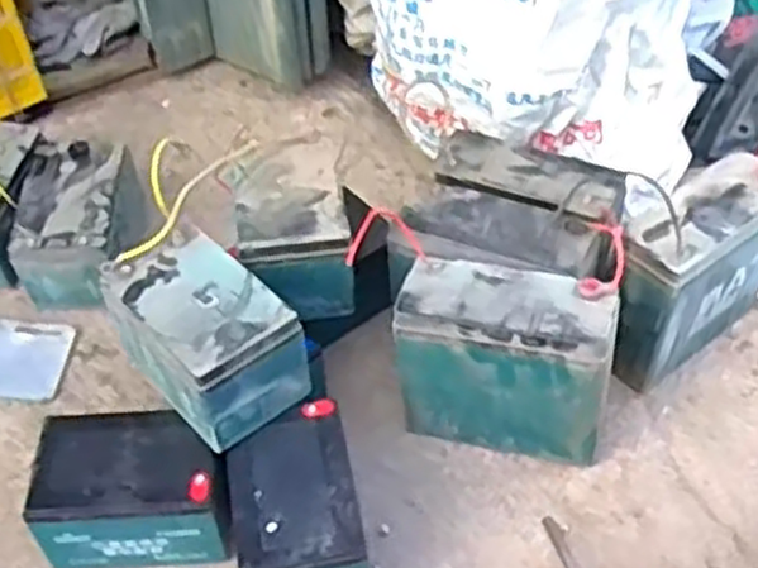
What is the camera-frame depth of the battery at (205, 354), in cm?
80.9
